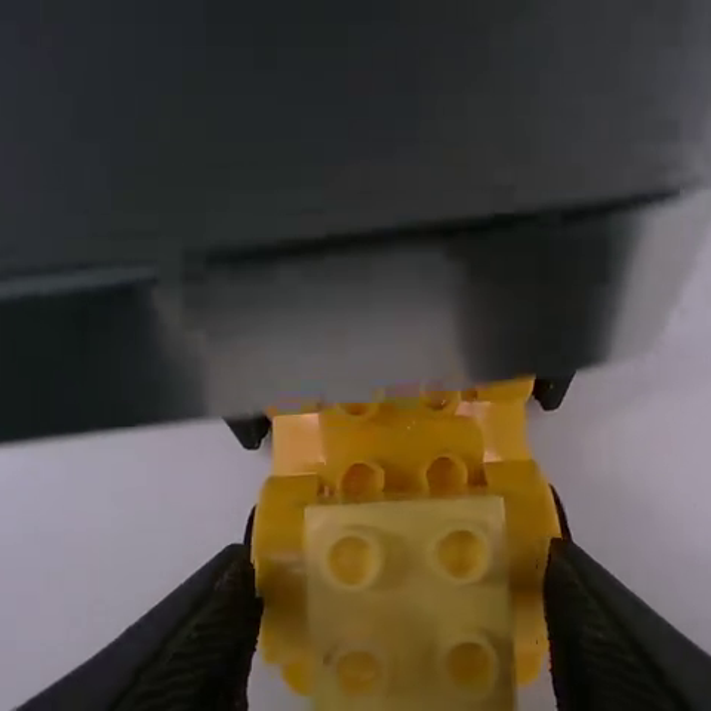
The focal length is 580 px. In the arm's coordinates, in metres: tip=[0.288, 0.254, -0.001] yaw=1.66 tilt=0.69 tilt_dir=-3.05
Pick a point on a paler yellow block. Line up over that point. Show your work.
Paler yellow block: at (406, 576)
Going straight down, the gripper lands at: (401, 575)
Error right in the image ~ 0.000 m
Error up in the image ~ 0.000 m
Image right, in the arm's axes = (cos(yaw), sin(yaw)) = (cos(1.66), sin(1.66)) = (-0.089, 0.996)
Image up, in the arm's axes = (-sin(yaw), cos(yaw)) = (-0.996, -0.089)
Move = error right * image right + error up * image up = 0.000 * (-0.089, 0.996) + 0.000 * (-0.996, -0.089) = (0.000, 0.000) m
Goal = tip + move = (0.288, 0.254) + (0.000, 0.000) = (0.288, 0.254) m
Length of the move = sqrt(0.000**2 + 0.000**2) = 0.000 m
Lined up already (within 0.02 m)? 0.000 < 0.02, so yes
